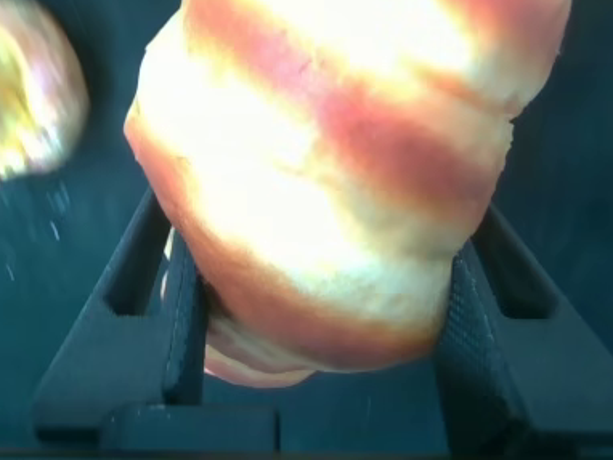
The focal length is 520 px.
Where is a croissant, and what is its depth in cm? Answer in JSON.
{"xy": [353, 124], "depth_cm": 6.9}
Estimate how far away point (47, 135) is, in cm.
20.7
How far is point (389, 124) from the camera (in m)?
0.068
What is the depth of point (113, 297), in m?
0.077
